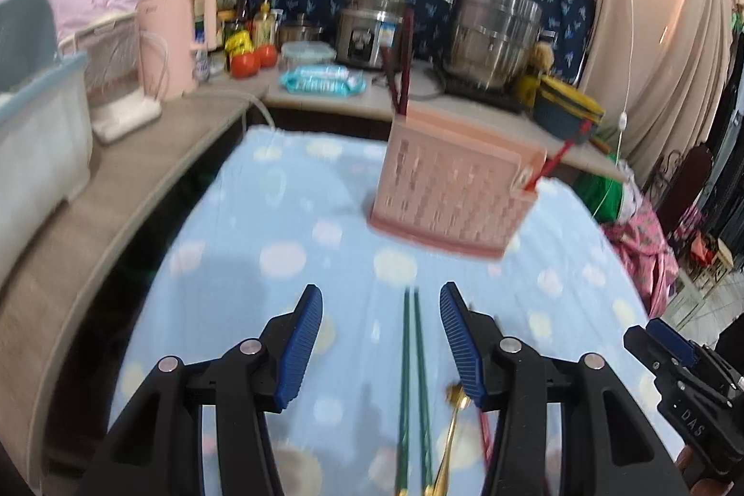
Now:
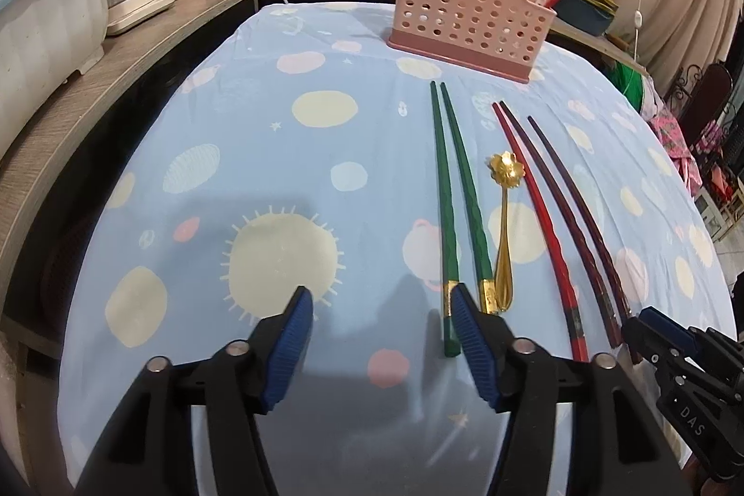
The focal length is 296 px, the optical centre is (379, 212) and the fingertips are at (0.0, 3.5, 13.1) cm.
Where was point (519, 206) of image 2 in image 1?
[465, 423]
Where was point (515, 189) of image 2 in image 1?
[464, 409]
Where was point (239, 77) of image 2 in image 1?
[224, 271]
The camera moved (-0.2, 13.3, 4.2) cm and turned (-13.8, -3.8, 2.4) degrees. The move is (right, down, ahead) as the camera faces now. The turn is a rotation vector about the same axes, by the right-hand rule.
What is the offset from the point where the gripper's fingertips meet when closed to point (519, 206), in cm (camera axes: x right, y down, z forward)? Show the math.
Same point in image 1: (465, 423)
Lens distortion: too large to triangulate
Estimated depth ≈ 19.0 cm
Right of the camera ≈ 9.8 cm
Down from the camera ≈ -0.4 cm
From the fingertips = (right, down, depth) - fingertips = (9.8, -0.4, 19.0) - (0.0, 3.5, 13.1) = (9.8, -3.9, 5.9) cm
Would the fingertips close on that exact spot? no
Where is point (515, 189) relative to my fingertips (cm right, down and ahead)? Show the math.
Same point in image 1: (464, 409)
Lens distortion: too large to triangulate
Estimated depth ≈ 19.9 cm
Right of the camera ≈ 9.9 cm
Down from the camera ≈ -1.7 cm
From the fingertips = (right, down, depth) - fingertips = (9.9, -1.7, 19.9) - (0.0, 3.5, 13.1) = (9.9, -5.2, 6.8) cm
Would the fingertips close on that exact spot? no
